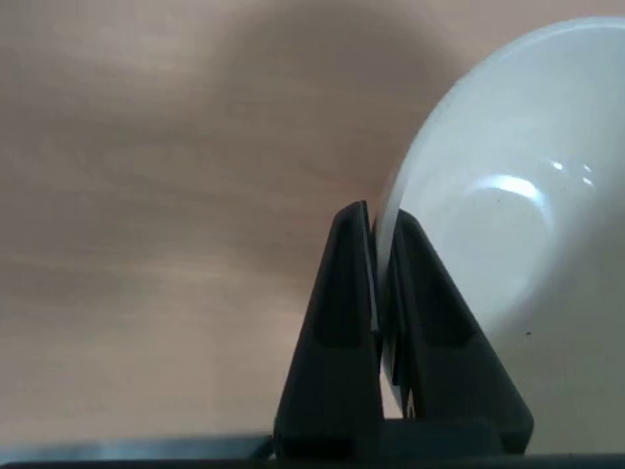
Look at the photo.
- Locate a deep cream bowl with one point.
- (580, 261)
- Please report the distance between the lens and pixel (587, 323).
- 15.5 centimeters.
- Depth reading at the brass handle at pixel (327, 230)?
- Not in this picture.
- distance from camera to pixel (594, 433)?
- 13.5 centimeters.
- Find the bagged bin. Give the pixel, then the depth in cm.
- Bagged bin not visible.
